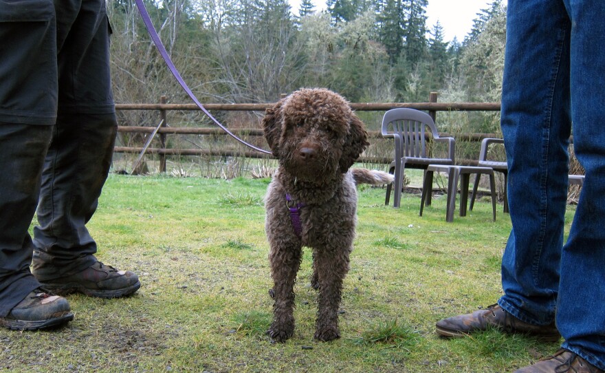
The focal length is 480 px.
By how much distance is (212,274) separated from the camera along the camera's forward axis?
10.5 ft

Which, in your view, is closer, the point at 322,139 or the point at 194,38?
the point at 322,139

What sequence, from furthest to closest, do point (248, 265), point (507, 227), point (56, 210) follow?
1. point (507, 227)
2. point (248, 265)
3. point (56, 210)

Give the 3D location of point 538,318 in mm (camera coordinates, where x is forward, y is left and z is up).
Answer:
(2172, -1062, -595)

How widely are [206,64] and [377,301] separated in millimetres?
19360

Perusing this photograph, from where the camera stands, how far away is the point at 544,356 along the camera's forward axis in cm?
209

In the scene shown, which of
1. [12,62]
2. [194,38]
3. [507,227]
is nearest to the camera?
[12,62]

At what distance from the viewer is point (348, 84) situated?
22609mm

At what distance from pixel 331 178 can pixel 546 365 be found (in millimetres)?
1194

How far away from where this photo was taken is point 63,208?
254 centimetres

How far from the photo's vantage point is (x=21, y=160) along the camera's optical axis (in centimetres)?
210

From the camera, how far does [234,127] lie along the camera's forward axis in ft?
38.2

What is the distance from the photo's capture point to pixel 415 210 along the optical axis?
6.84 m

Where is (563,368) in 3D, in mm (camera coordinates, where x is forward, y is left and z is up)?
(1673, -904, -630)

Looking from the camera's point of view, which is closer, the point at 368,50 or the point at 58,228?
the point at 58,228

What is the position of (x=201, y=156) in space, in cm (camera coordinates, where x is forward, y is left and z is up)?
(1105, 232, 68)

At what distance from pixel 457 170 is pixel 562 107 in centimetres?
394

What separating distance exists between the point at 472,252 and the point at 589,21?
286 centimetres

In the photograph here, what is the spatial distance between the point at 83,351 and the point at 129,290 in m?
0.68

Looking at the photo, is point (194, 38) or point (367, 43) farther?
point (367, 43)

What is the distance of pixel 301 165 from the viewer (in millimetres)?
2270

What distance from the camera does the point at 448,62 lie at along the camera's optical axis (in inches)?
965

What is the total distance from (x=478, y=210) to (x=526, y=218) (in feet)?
17.0
